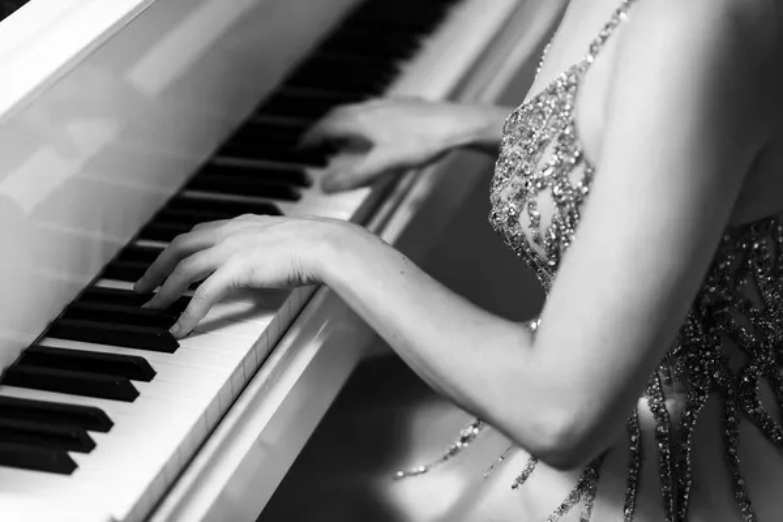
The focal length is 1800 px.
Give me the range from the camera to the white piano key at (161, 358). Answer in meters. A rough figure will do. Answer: About 1.2 m
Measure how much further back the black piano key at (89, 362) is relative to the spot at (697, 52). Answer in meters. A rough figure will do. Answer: About 0.2 m
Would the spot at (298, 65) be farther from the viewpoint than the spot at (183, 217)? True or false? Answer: True
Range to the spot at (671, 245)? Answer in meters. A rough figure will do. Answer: About 1.1 m
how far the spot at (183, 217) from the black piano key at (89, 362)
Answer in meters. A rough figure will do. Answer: About 0.2 m
